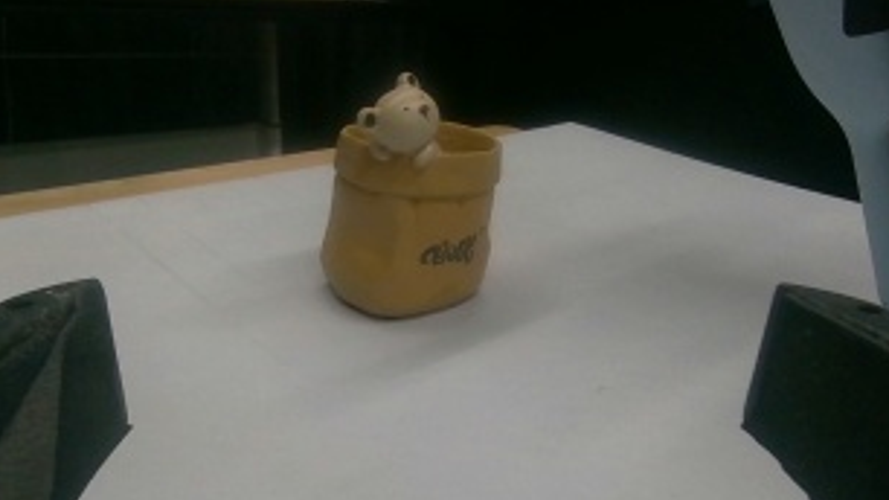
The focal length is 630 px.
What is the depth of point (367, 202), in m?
0.38
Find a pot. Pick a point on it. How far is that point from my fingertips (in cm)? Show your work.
Where the fingertips would meet: pixel (431, 316), depth ≈ 10.8 cm
Pot: pixel (413, 225), depth ≈ 37.9 cm
Forward = object depth - fingertip depth = 37.9 - 10.8 = 27.1 cm
Right of the fingertips ≈ 0.1 cm
Down from the fingertips ≈ -6.6 cm
Distance = √(forward² + right² + down²) = √(27.1² + 0.1² + (-6.6)²) = 27.9 cm
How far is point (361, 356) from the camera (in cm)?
34.9
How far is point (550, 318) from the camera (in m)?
0.40
